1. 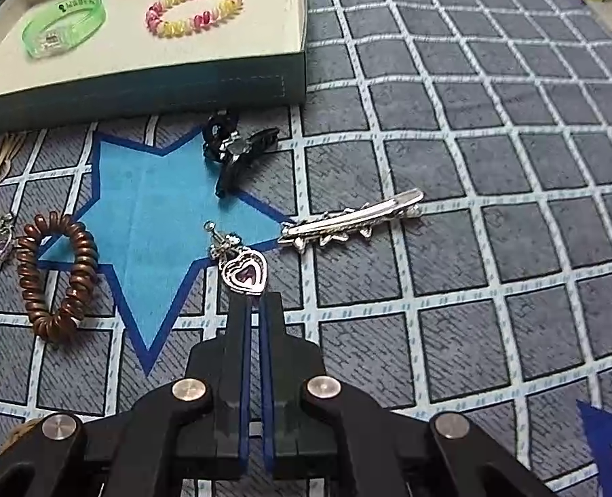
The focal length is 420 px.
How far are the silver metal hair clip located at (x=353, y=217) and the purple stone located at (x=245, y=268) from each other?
Roughly 4.9 cm.
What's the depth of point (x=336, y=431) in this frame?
Roughly 7.1 cm.
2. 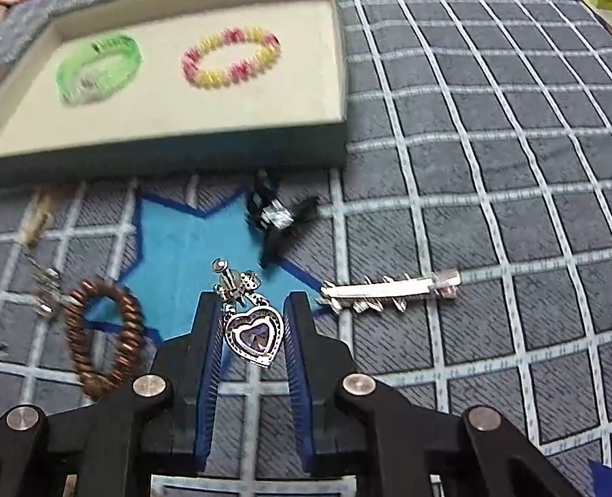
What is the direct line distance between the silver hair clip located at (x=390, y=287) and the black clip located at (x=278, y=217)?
Roughly 6.2 cm.
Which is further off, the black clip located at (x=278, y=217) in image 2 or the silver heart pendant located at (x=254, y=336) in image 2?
The black clip.
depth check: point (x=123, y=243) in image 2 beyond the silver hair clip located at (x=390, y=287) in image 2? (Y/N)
Y.
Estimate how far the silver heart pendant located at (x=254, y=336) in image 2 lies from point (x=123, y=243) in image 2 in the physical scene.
Roughly 12.4 cm.
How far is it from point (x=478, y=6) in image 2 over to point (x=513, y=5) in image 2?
Roughly 3.9 cm.
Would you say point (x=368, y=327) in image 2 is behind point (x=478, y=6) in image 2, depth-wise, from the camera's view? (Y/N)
N.
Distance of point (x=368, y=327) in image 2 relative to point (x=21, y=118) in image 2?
Roughly 32.1 cm.
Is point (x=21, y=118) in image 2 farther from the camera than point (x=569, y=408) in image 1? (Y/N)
Y.
